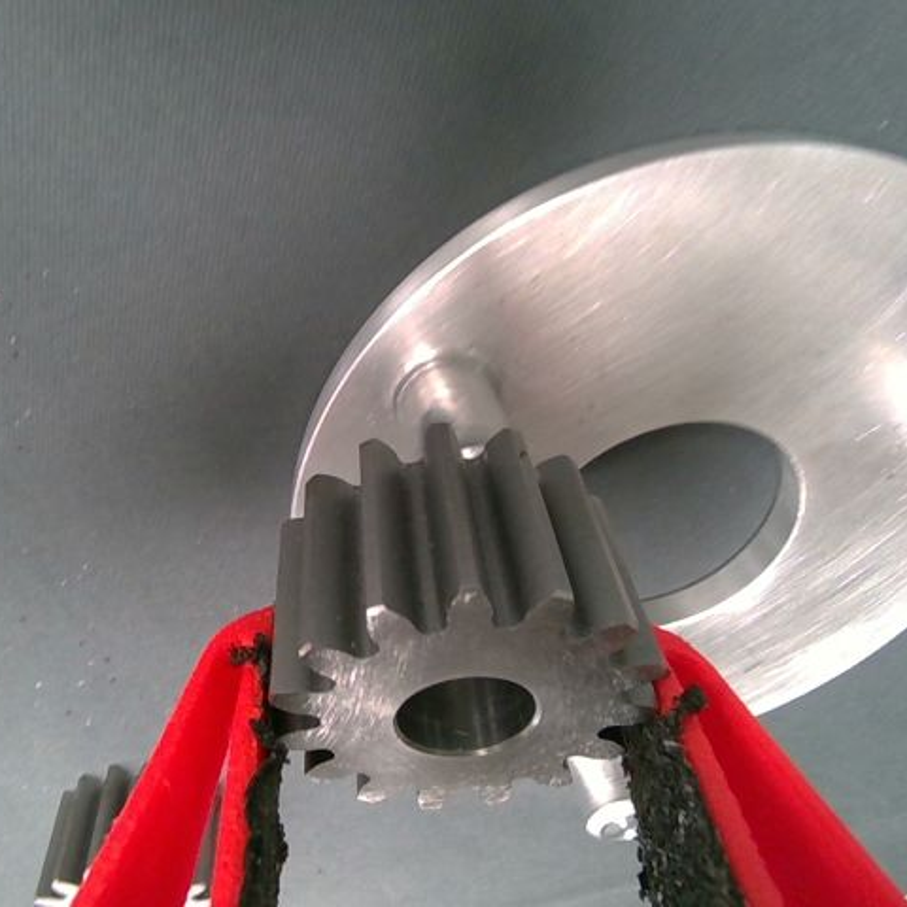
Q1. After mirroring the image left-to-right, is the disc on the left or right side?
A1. left

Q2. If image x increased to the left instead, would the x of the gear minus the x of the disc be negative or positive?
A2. positive

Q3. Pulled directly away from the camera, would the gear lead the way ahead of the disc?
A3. no

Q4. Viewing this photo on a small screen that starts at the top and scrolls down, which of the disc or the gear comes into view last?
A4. the gear

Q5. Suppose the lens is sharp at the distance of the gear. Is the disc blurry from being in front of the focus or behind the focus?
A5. behind the focus

